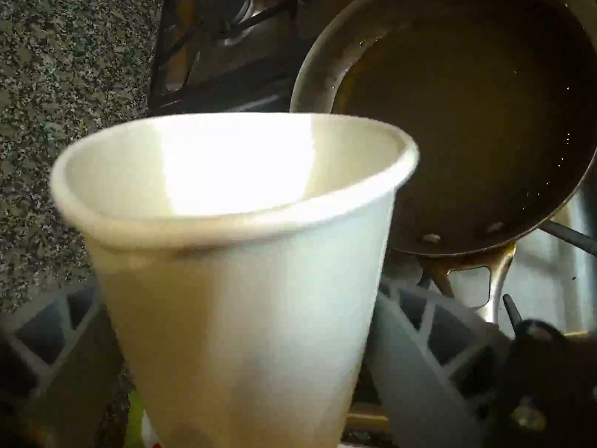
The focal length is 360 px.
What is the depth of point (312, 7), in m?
0.375
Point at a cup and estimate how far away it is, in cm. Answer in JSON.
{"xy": [233, 231], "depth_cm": 5.1}
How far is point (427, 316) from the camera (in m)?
0.079
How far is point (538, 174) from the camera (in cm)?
20.2
